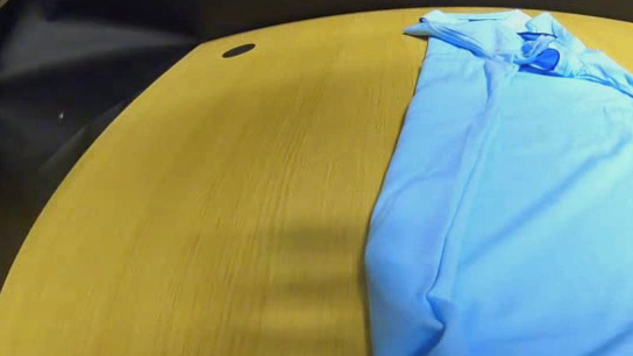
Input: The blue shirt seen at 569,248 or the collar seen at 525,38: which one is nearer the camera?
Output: the blue shirt
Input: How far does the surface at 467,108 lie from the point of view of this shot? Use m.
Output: approximately 0.276 metres
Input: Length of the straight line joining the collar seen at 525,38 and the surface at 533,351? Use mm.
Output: approximately 364 millimetres
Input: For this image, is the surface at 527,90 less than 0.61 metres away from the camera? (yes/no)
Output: yes
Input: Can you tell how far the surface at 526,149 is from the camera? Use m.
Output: approximately 0.224 metres
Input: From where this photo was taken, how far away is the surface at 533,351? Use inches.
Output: approximately 4.8 inches
